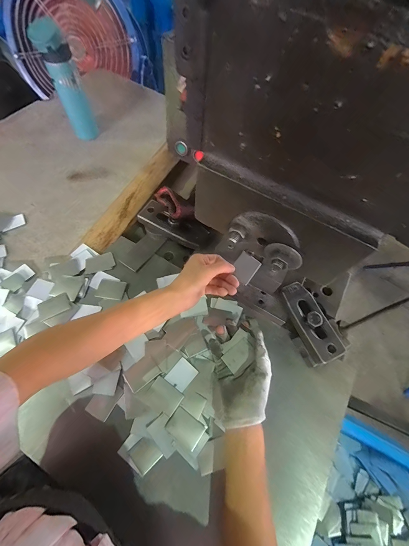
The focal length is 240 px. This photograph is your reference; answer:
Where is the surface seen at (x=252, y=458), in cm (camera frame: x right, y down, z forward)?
(5.6, 21.7, 28.2)

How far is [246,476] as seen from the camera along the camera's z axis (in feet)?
0.902

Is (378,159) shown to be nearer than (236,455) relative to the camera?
Yes

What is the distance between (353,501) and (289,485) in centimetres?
28.1

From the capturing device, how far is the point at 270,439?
0.371 metres

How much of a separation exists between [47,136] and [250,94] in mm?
744

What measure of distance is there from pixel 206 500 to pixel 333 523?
0.357 meters

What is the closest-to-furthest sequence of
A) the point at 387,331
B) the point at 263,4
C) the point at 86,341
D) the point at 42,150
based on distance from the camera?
the point at 263,4, the point at 86,341, the point at 42,150, the point at 387,331

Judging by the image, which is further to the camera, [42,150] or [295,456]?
[42,150]

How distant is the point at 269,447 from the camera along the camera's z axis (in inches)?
14.42

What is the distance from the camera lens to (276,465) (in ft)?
1.161

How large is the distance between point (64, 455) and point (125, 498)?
11.0 cm

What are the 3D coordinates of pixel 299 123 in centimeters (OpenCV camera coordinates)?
(6.1, -9.6, 15.5)

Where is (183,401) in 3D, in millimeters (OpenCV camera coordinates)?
(-30, 189, 353)

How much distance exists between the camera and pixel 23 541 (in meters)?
0.180

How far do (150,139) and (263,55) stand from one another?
0.633 meters

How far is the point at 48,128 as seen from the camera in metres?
0.693

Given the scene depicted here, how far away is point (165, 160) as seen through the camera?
592 millimetres

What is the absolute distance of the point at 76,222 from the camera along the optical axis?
555 mm

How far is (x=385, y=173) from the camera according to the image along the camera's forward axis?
152 millimetres

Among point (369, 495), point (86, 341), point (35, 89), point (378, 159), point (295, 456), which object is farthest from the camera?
point (35, 89)

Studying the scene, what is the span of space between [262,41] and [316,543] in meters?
0.761

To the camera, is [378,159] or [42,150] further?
[42,150]
